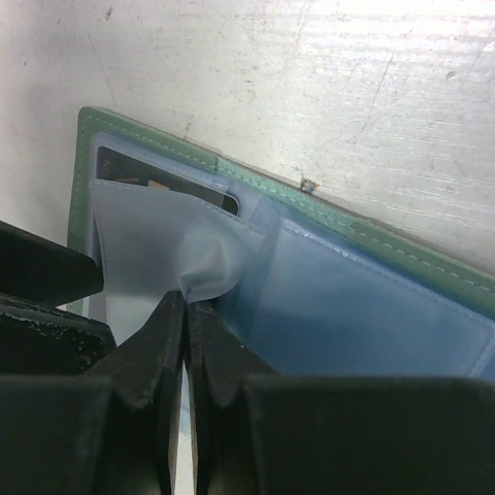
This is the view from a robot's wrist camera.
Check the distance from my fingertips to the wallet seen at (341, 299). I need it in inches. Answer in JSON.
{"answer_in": 2.1}
